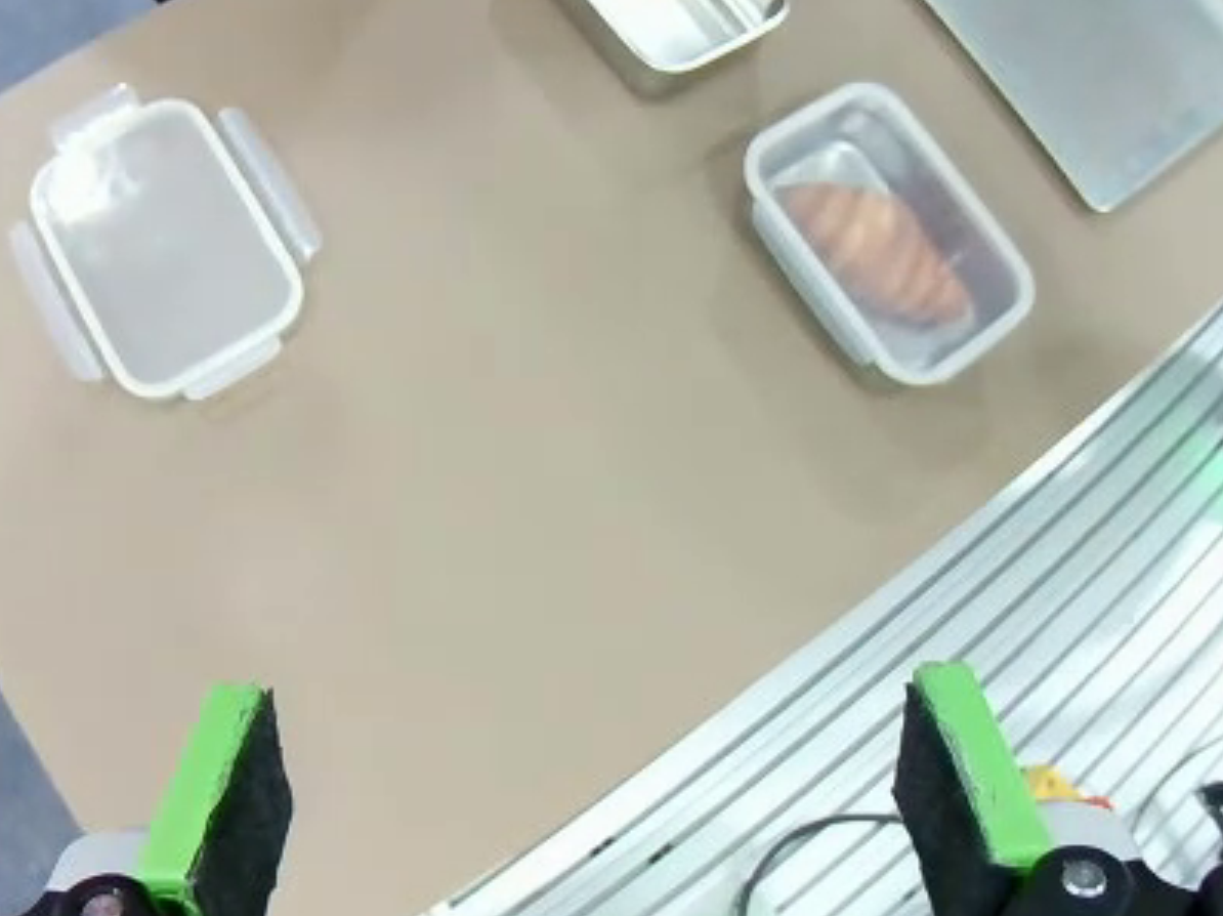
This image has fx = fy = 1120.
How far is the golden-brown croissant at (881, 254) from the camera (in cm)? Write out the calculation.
Real size ≈ 11.3 cm
Edge pixels: (829, 186), (931, 321)
Apparent size = √((931 - 829)² + (321 - 186)²) = 169 px
Depth = focal length · real size / apparent size = 1120 · 11.3 / 169 = 74.9 cm
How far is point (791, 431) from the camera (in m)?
0.70
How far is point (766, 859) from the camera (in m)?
0.75
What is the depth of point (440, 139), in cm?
71.3
